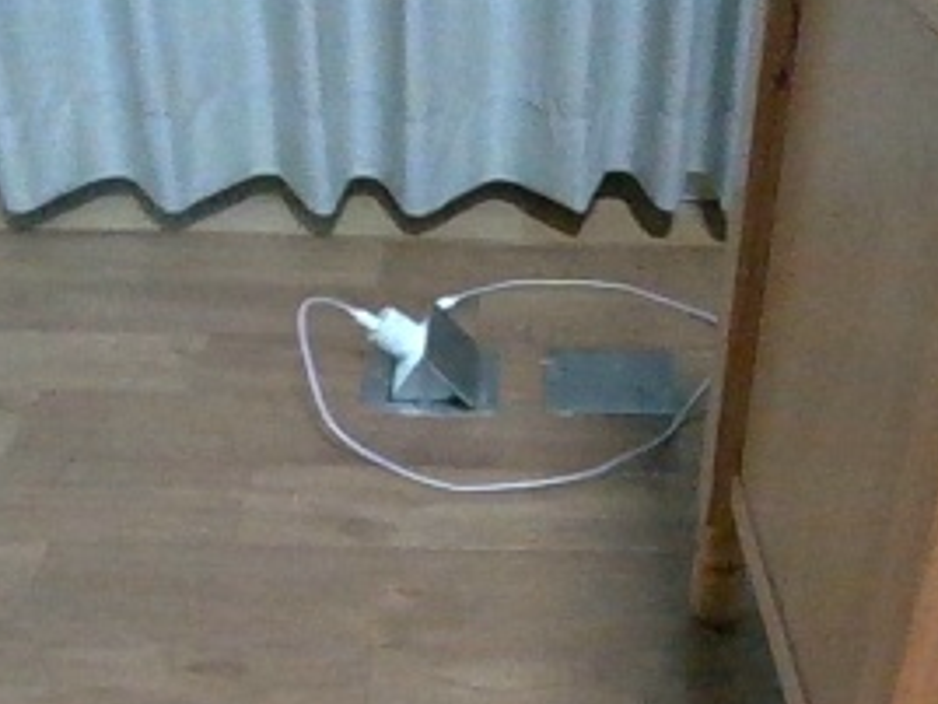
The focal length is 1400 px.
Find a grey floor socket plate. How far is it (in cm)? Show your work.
Pixel: (589, 383)
Edges: (547, 383), (677, 383)
Span in the image = 677 - 547 = 130 px
Actual span ~ 11.5 cm
Distance from the camera = focal length * actual span / span in the image = 1400 * 11.5 / 130 = 123.8 cm
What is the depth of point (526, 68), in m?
1.44
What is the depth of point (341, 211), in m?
1.52
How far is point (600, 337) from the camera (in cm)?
131.5
